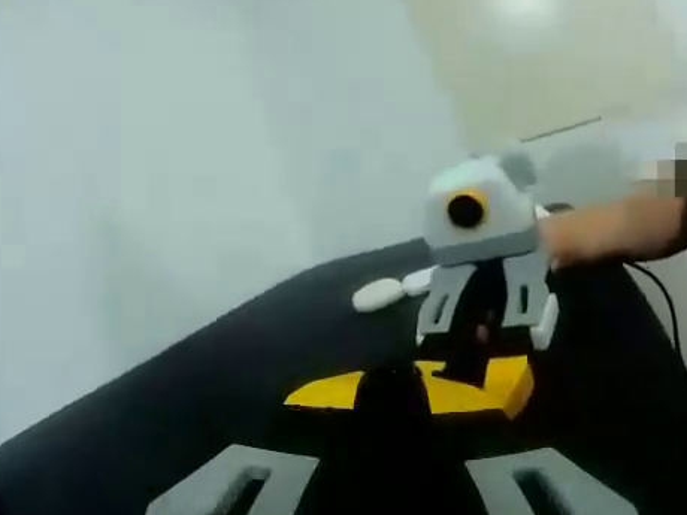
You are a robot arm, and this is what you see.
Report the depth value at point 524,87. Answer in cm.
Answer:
About 51.8 cm
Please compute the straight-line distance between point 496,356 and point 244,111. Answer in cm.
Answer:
About 87.4 cm
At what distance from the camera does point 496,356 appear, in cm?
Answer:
About 15.1 cm
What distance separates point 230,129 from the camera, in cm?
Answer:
About 75.7 cm
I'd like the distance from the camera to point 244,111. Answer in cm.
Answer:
About 79.7 cm
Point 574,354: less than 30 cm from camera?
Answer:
Yep
